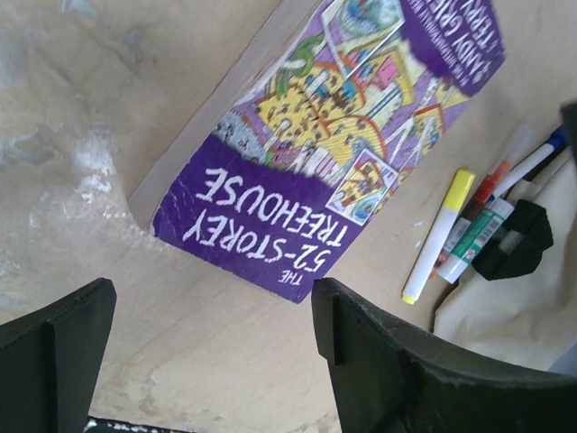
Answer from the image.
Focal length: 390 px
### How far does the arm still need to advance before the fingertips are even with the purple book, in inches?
3 in

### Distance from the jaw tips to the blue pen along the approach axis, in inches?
6 in

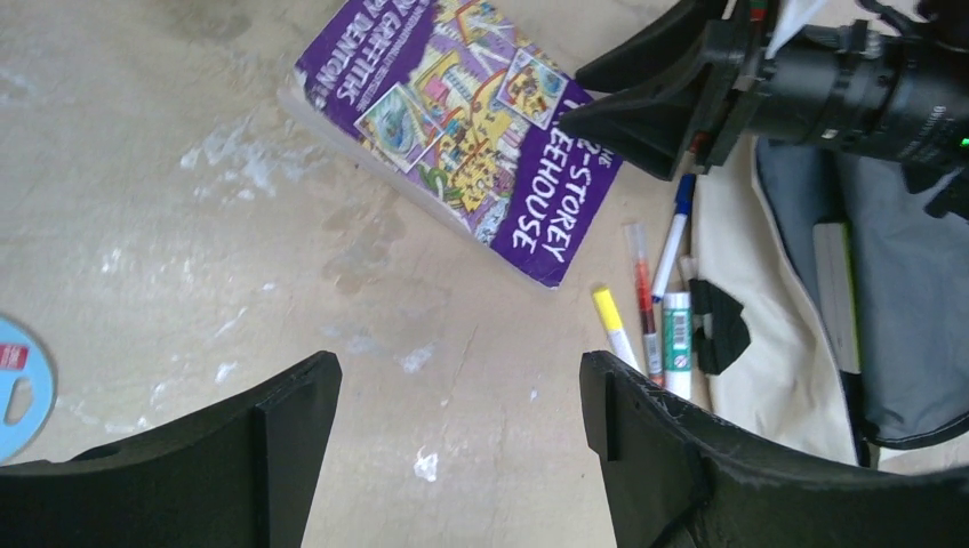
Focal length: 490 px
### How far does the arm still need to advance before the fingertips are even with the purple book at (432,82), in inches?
8 in

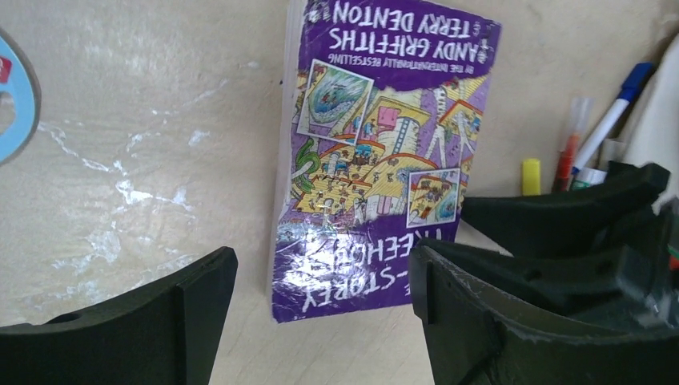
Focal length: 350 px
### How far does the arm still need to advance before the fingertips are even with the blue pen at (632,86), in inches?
7 in

